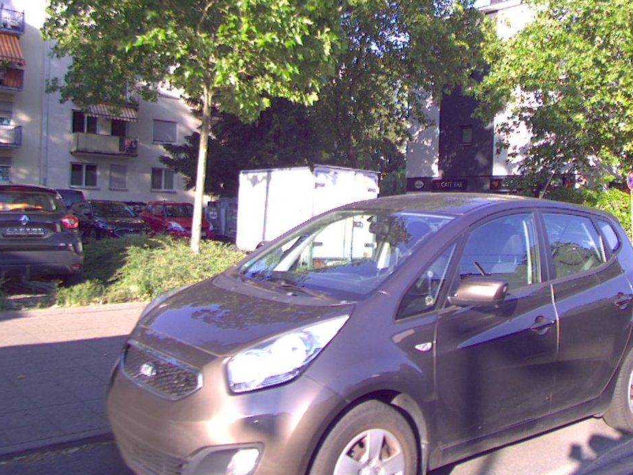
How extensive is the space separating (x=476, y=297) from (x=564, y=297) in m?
0.69

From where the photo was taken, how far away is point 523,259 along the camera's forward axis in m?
4.36

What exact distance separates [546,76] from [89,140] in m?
25.1

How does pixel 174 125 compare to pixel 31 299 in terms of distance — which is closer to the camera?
pixel 31 299

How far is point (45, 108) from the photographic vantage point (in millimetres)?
36629

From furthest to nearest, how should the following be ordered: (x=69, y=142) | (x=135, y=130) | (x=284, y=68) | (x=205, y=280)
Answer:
(x=135, y=130)
(x=69, y=142)
(x=284, y=68)
(x=205, y=280)

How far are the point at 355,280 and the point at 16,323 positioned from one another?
519 cm

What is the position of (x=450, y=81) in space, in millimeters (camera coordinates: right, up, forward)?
(6313, 7028, 31296)

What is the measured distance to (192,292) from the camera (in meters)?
3.89

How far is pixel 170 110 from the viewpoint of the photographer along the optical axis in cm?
4103

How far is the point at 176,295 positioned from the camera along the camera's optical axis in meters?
3.93

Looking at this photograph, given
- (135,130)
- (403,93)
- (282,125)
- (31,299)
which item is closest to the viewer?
(31,299)

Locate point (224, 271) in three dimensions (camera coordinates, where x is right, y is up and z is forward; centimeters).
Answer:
(-57, -20, 422)

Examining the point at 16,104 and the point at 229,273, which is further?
the point at 16,104

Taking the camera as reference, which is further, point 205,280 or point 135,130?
point 135,130

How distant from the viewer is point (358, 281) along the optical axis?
11.5ft

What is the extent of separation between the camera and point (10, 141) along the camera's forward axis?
35.6 m

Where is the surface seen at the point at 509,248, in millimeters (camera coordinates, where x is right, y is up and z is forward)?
(1293, -73, 4460)

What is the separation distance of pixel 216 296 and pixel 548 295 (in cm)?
195

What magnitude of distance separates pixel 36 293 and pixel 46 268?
0.72 meters

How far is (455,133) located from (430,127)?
1.98 meters

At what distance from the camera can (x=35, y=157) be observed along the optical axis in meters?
36.5

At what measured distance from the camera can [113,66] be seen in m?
29.9
